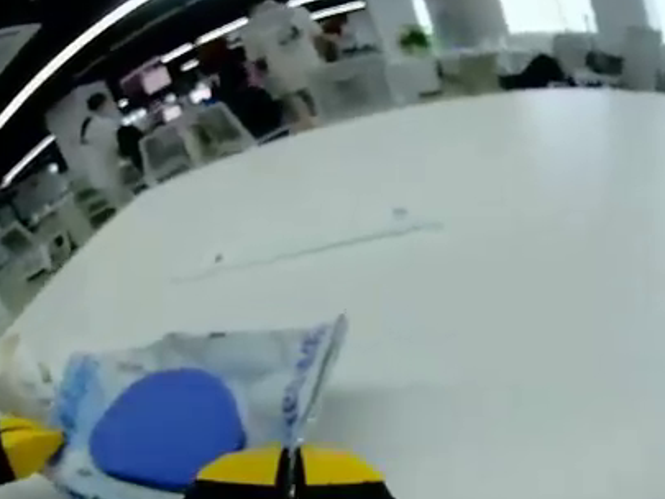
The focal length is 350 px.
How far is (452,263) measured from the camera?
0.247 meters

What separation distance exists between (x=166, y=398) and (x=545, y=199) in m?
0.346

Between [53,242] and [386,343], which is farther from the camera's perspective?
[53,242]

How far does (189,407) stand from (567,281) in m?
0.243

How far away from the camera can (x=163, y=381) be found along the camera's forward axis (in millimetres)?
170

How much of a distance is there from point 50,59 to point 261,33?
2.935 meters

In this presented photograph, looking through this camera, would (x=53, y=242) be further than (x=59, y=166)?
No

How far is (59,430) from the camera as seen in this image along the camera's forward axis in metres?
0.161

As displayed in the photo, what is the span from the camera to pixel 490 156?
40.2 cm

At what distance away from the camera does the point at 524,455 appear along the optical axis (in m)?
0.117

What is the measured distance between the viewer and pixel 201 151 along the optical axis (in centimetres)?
277.2

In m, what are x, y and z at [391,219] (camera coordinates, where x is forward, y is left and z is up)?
(0.329, -0.057, 0.029)

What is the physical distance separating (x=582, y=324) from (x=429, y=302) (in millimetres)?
103

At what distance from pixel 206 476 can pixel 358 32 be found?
18.689 ft

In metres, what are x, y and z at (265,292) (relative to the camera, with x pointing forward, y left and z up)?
(0.283, 0.055, -0.036)

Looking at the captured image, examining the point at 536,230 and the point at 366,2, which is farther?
the point at 366,2

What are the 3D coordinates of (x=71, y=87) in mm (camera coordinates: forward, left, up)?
(3726, 3727, 2623)

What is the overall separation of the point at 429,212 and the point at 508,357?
0.179 m

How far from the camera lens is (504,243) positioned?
0.819ft

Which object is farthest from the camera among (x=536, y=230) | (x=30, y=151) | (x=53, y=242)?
(x=30, y=151)

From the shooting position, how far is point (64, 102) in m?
3.746

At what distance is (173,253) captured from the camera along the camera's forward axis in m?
0.423

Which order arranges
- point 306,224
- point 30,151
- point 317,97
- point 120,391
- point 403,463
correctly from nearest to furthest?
point 403,463 → point 120,391 → point 306,224 → point 317,97 → point 30,151
